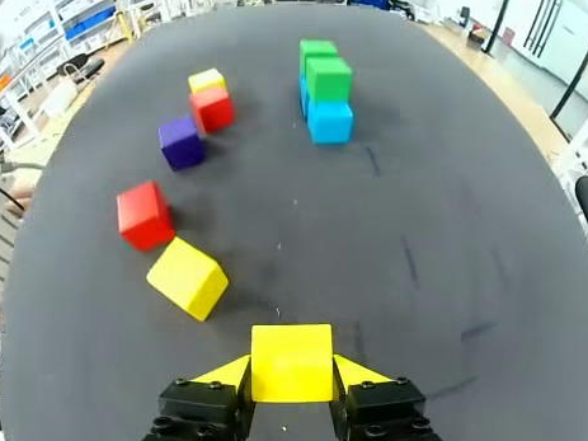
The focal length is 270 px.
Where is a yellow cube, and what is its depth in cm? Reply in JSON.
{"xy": [291, 356], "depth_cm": 9.6}
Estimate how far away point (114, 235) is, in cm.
17.2
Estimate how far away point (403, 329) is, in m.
0.152
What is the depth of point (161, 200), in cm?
16.5
